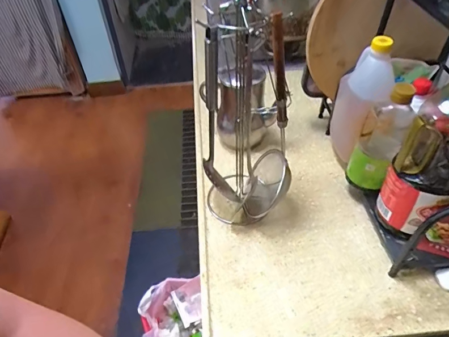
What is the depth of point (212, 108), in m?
0.528
